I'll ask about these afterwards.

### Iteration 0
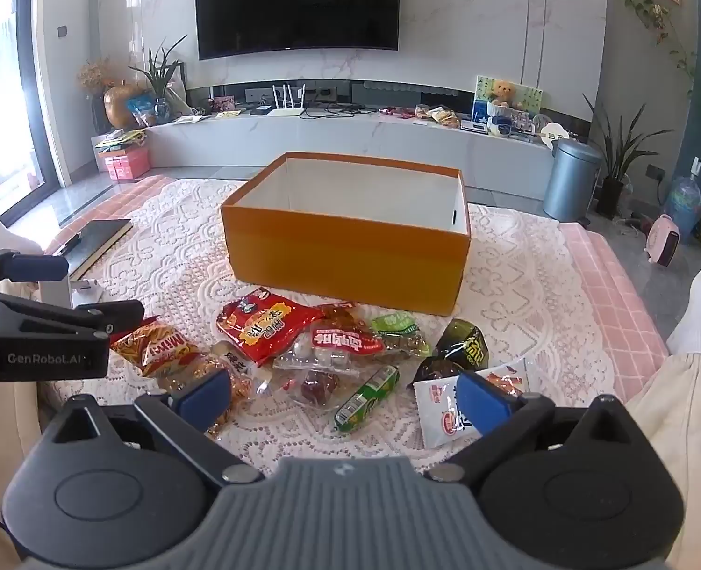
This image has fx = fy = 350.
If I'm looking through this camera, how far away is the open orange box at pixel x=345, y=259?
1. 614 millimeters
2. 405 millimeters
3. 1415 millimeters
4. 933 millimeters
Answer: 2.
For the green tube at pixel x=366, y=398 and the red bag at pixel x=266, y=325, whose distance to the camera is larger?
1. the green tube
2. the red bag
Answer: 2.
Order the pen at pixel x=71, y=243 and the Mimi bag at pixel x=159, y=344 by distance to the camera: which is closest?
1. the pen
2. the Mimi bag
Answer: 2.

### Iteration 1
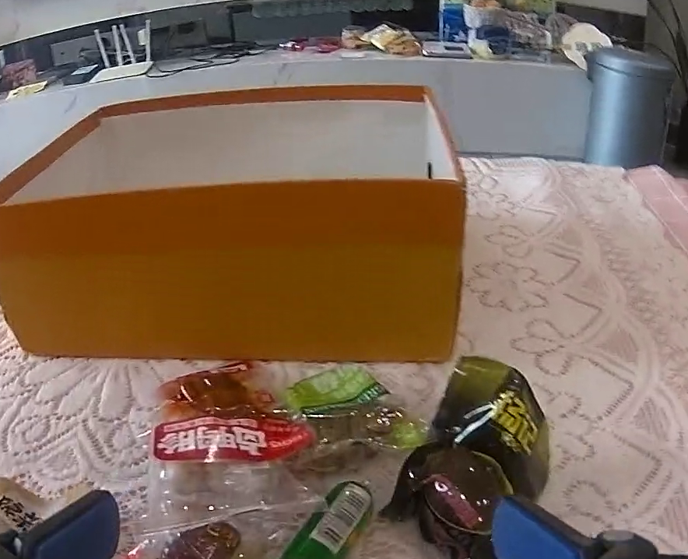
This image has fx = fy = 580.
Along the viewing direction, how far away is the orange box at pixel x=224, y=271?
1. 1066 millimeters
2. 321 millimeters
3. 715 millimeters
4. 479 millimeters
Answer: 2.

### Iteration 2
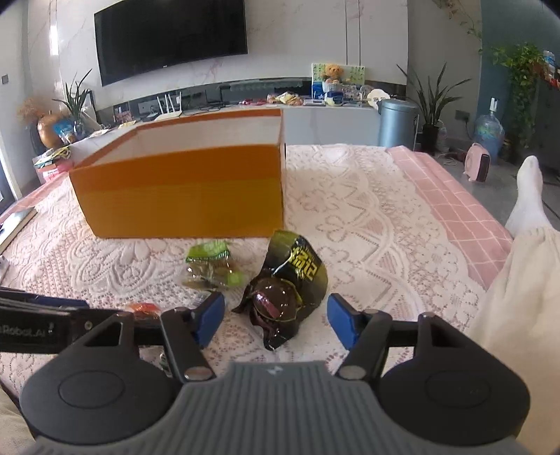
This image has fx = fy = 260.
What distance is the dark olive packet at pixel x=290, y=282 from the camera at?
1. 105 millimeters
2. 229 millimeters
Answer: 2.
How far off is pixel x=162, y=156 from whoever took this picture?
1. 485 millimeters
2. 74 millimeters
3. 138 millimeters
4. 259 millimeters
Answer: 4.
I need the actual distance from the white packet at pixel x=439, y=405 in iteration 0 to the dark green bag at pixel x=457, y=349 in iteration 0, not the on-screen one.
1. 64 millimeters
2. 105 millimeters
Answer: 1.
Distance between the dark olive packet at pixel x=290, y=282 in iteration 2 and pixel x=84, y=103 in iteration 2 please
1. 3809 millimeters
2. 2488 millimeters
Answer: 2.
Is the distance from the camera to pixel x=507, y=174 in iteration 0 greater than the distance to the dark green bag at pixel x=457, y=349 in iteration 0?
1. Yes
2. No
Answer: 1.
